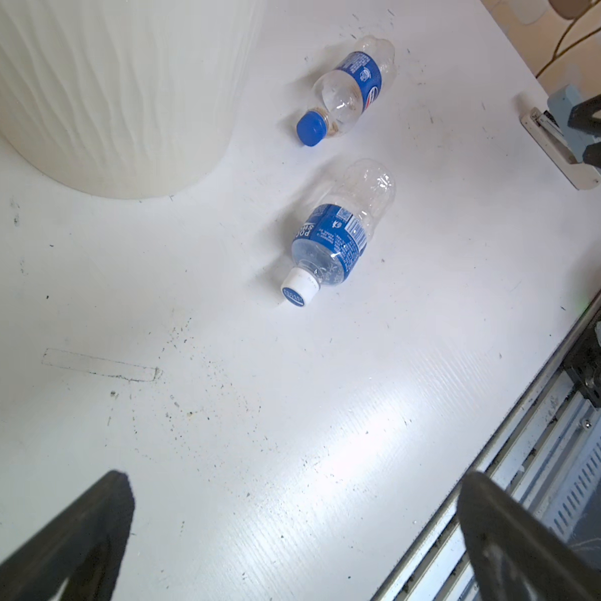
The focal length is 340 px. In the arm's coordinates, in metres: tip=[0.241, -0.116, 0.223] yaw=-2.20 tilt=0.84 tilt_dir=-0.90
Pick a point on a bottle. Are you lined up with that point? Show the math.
Bottle: pixel (332, 239)
Going straight down, the gripper lands at: (220, 448)
Error right in the image ≈ 0.081 m
Error up in the image ≈ 0.165 m
Image right, in the arm's axes = (cos(yaw), sin(yaw)) = (cos(-2.20), sin(-2.20)) = (-0.589, -0.808)
Image up, in the arm's axes = (-sin(yaw), cos(yaw)) = (0.808, -0.589)
Move = error right × image right + error up × image up = 0.081 × (-0.589, -0.808) + 0.165 × (0.808, -0.589) = (0.086, -0.163) m
New position = tip + move = (0.241, -0.116) + (0.086, -0.163) = (0.327, -0.279) m
Length of the move = √(0.086² + (-0.163)²) = 0.184 m
Lined up (within 0.02 m)? 0.184 ≥ 0.02, so no
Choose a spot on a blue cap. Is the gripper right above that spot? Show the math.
Blue cap: pixel (312, 126)
Going straight down, the gripper lands at: (220, 448)
Error right in the image ≈ 0.073 m
Error up in the image ≈ 0.303 m
Image right, in the arm's axes = (cos(yaw), sin(yaw)) = (cos(-2.20), sin(-2.20)) = (-0.589, -0.808)
Image up, in the arm's axes = (-sin(yaw), cos(yaw)) = (0.808, -0.589)
Move = error right × image right + error up × image up = 0.073 × (-0.589, -0.808) + 0.303 × (0.808, -0.589) = (0.202, -0.237) m
New position = tip + move = (0.241, -0.116) + (0.202, -0.237) = (0.443, -0.353) m
Length of the move = √(0.202² + (-0.237)²) = 0.311 m
Lined up (within 0.02 m)? 0.311 ≥ 0.02, so no
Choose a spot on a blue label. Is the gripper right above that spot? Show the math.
Blue label: pixel (359, 65)
Going straight down, the gripper lands at: (220, 448)
Error right in the image ≈ 0.120 m
Error up in the image ≈ 0.372 m
Image right, in the arm's axes = (cos(yaw), sin(yaw)) = (cos(-2.20), sin(-2.20)) = (-0.589, -0.808)
Image up, in the arm's axes = (-sin(yaw), cos(yaw)) = (0.808, -0.589)
Move = error right × image right + error up × image up = 0.120 × (-0.589, -0.808) + 0.372 × (0.808, -0.589) = (0.230, -0.316) m
New position = tip + move = (0.241, -0.116) + (0.230, -0.316) = (0.471, -0.432) m
Length of the move = √(0.230² + (-0.316)²) = 0.391 m
Lined up (within 0.02 m)? 0.391 ≥ 0.02, so no
